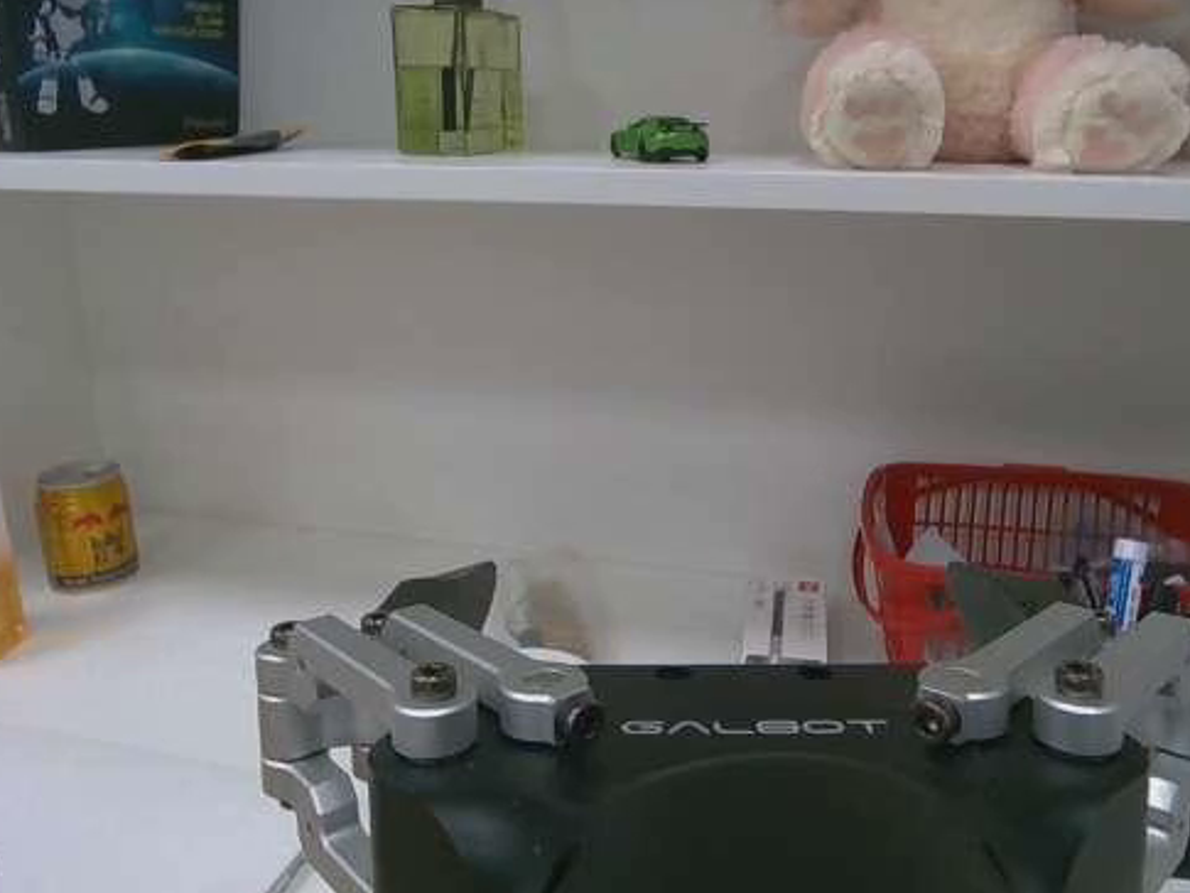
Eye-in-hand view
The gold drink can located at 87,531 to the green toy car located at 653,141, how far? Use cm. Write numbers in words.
fifty-six centimetres

